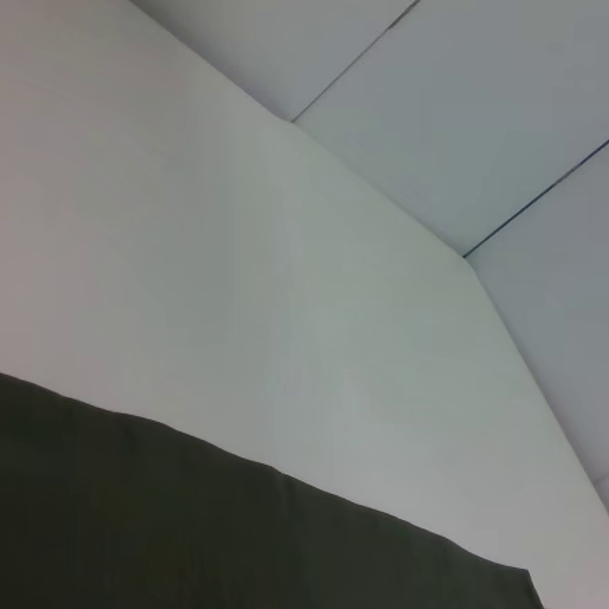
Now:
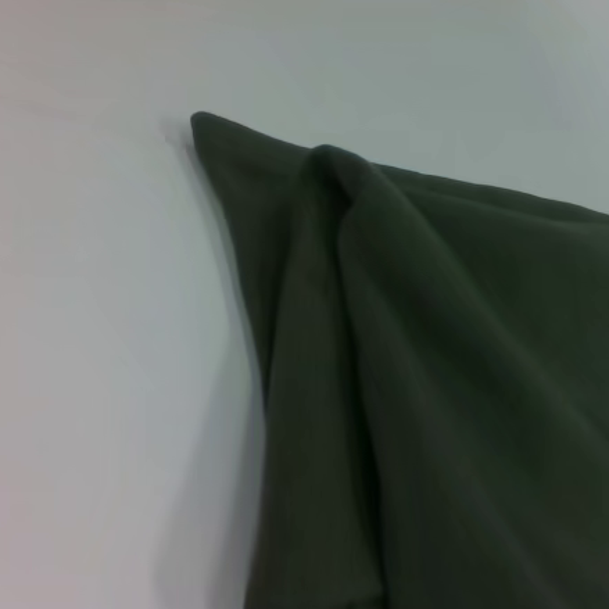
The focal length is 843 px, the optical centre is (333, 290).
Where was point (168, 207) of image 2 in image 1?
out of view
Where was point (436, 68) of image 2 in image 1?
[122, 294]
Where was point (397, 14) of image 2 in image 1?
[99, 230]
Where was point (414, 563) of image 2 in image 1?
out of view
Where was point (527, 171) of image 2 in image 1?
[181, 414]
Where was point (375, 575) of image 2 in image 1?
out of view
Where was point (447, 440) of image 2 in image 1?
out of view
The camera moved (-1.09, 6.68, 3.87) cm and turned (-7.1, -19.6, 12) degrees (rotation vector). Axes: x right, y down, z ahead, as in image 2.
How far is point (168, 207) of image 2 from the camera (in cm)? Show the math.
Match in image 1: out of view, so can't triangulate
Depth by eye ~ 27.9 cm
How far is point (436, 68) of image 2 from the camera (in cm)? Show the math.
Match in image 1: (122, 294)
Lens distortion: small
Without the rotation = (122, 294) rotated by (7.1, 19.6, -12) degrees = (407, 203)
Parallax in y = 203 - 68 = 135 px
Pixels from centre = 203 - 290 = -87 px
Depth = (focal length * move down - pixels from centre * move ahead) / parallax = (843 * 6.68 - (-87) * 3.87) / 135 = (5631.24 - (-336.69)) / 135 = 5967.93 / 135 = 44.2 cm
